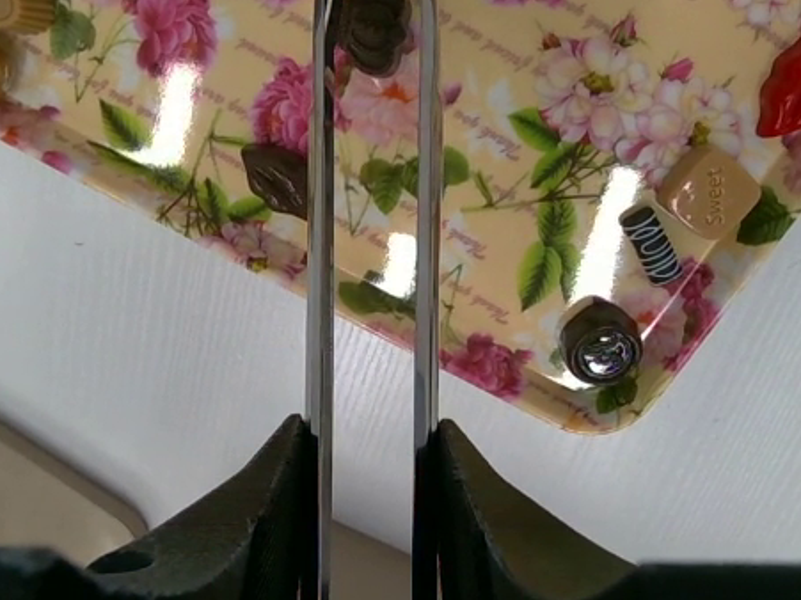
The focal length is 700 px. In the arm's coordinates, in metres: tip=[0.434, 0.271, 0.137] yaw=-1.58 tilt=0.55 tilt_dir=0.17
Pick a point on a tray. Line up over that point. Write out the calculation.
Tray: at (636, 29)
Going straight down, the gripper lands at: (409, 295)
Error right in the image: about 0.069 m
Error up in the image: about 0.090 m
Image right, in the arm's axes = (cos(yaw), sin(yaw)) = (cos(-1.58), sin(-1.58)) = (-0.009, -1.000)
Image up, in the arm's axes = (-sin(yaw), cos(yaw)) = (1.000, -0.009)
Move = error right * image right + error up * image up = 0.069 * (-0.009, -1.000) + 0.090 * (1.000, -0.009) = (0.089, -0.070) m
Goal = tip + move = (0.434, 0.271) + (0.089, -0.070) = (0.523, 0.201) m
Length of the move = sqrt(0.089^2 + (-0.070)^2) = 0.113 m
Already lined up (within 0.02 m)? 0.113 >= 0.02, so no
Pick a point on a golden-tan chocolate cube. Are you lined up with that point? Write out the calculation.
Golden-tan chocolate cube: at (707, 189)
Going straight down, the gripper lands at: (409, 295)
Error right in the image: about 0.096 m
Error up in the image: about 0.042 m
Image right, in the arm's axes = (cos(yaw), sin(yaw)) = (cos(-1.58), sin(-1.58)) = (-0.009, -1.000)
Image up, in the arm's axes = (-sin(yaw), cos(yaw)) = (1.000, -0.009)
Move = error right * image right + error up * image up = 0.096 * (-0.009, -1.000) + 0.042 * (1.000, -0.009) = (0.041, -0.096) m
Goal = tip + move = (0.434, 0.271) + (0.041, -0.096) = (0.475, 0.175) m
Length of the move = sqrt(0.041^2 + (-0.096)^2) = 0.104 m
Lined up (within 0.02 m)? 0.104 >= 0.02, so no
